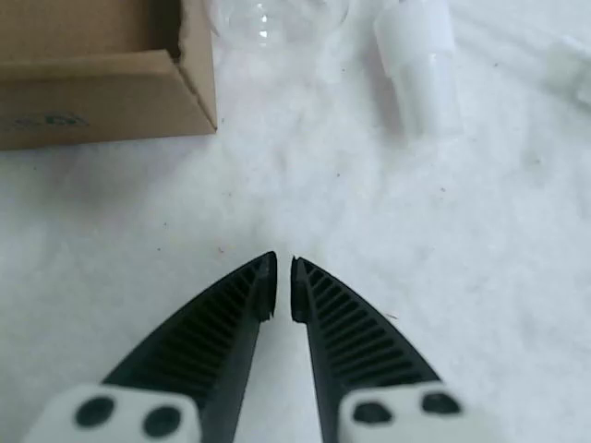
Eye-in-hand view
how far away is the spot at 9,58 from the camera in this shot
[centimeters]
Maybe 14.4 cm.
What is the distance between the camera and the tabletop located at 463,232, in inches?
About 5.8 in.
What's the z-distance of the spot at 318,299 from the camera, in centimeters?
It's about 11.3 cm away.
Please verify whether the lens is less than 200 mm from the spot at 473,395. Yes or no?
yes
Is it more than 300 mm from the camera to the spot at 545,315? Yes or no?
no
